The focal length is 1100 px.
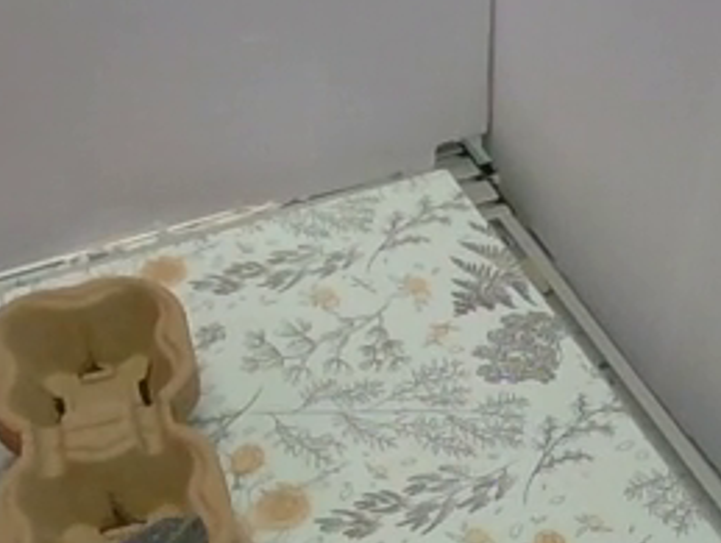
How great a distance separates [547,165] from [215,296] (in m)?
0.236

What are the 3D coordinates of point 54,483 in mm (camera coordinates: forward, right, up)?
(533, -145, -102)

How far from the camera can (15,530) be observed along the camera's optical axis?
50.2 cm

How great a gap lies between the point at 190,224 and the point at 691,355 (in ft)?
1.137

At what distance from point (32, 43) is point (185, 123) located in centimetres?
10.6

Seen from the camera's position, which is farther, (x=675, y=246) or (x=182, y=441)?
(x=675, y=246)

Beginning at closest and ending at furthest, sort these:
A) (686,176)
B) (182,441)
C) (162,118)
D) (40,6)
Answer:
(182,441) → (686,176) → (40,6) → (162,118)

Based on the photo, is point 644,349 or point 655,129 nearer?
point 655,129

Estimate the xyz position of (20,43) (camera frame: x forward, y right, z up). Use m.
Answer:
(0.660, -0.188, 0.126)

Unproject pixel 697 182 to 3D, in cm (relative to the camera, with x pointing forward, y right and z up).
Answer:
(57.6, 18.0, 4.8)

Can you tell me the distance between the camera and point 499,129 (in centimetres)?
80.0

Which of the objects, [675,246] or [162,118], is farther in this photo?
[162,118]

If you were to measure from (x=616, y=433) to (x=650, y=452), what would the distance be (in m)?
0.022

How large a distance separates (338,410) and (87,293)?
0.150 metres

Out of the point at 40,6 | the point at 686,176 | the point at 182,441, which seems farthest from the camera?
the point at 40,6

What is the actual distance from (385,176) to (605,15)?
236mm

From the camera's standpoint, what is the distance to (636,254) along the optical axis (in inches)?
25.86

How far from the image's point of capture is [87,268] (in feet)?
2.420

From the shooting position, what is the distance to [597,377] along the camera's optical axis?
640 mm

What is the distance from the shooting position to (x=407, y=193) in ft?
2.533

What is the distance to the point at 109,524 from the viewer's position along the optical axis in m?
0.547

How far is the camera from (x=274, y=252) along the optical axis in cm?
73.2

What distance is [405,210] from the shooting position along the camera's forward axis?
2.491 ft
